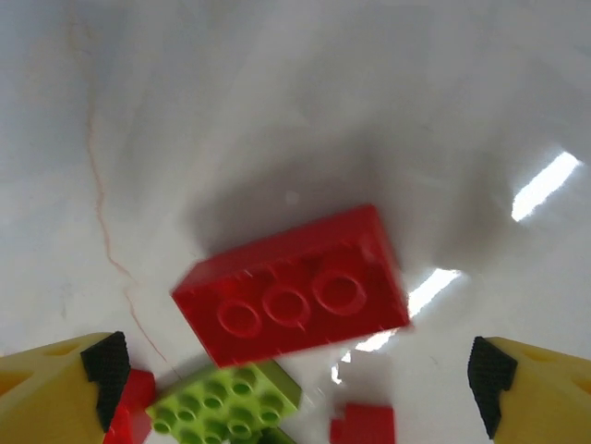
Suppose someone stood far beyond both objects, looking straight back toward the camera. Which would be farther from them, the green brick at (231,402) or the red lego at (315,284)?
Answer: The red lego.
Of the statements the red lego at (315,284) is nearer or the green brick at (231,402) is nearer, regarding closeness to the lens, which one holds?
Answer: The red lego is nearer.
